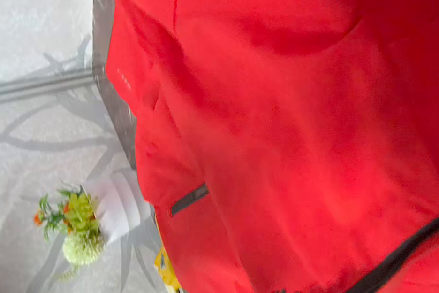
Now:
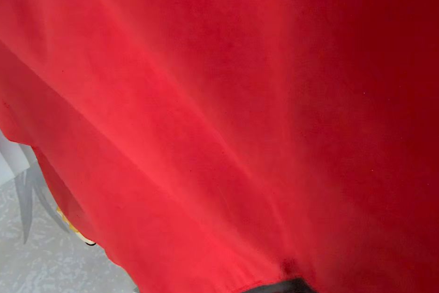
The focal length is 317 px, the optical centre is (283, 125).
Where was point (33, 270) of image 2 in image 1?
out of view
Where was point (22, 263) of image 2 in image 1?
out of view
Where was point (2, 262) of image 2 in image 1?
out of view
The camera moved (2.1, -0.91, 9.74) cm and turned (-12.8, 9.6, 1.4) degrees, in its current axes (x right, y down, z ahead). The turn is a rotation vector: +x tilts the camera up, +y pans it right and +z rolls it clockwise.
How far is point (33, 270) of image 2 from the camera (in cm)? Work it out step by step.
In image 1: out of view, so can't triangulate
Depth by eye ≈ 62.8 cm
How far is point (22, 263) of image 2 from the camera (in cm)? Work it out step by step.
In image 1: out of view, so can't triangulate
Depth by eye ≈ 62.1 cm
